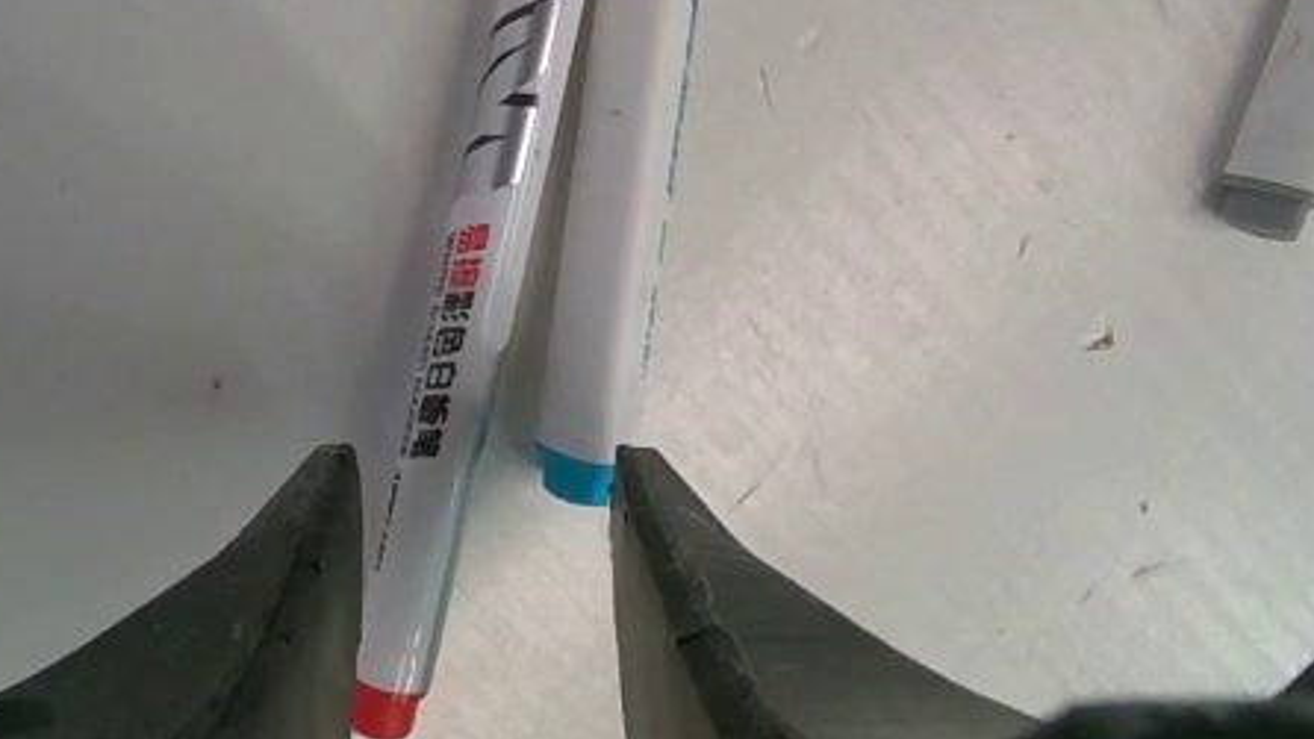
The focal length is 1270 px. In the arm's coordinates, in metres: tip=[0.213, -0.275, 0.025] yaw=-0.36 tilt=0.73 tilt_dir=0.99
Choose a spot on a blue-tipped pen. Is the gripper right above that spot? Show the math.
Blue-tipped pen: at (634, 83)
Where the gripper would land: (480, 456)
Gap right in the picture ≈ 0.019 m
Gap up in the picture ≈ 0.046 m
Picture right, in the arm's axes = (cos(yaw), sin(yaw)) = (cos(-0.36), sin(-0.36)) = (0.936, -0.352)
Picture up, in the arm's axes = (-sin(yaw), cos(yaw)) = (0.352, 0.936)
Move = gap right * picture right + gap up * picture up = 0.019 * (0.936, -0.352) + 0.046 * (0.352, 0.936) = (0.034, 0.036) m
Goal = tip + move = (0.213, -0.275) + (0.034, 0.036) = (0.247, -0.239) m
Length of the move = sqrt(0.034^2 + 0.036^2) = 0.050 m
Lined up (within 0.02 m)? 0.050 >= 0.02, so no
